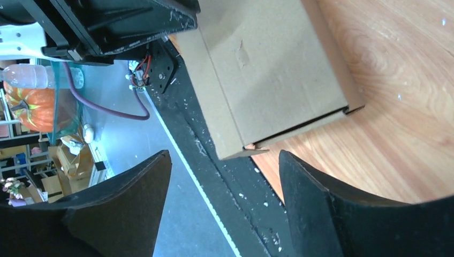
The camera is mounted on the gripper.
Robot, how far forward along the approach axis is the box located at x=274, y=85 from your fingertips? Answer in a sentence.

The box located at x=274, y=85 lies ahead of the gripper tips, along the gripper axis, by 6.3 cm.

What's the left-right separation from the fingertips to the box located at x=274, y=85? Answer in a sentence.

For the fingers to line up with the box located at x=274, y=85, the hand should shift 4.6 cm right.

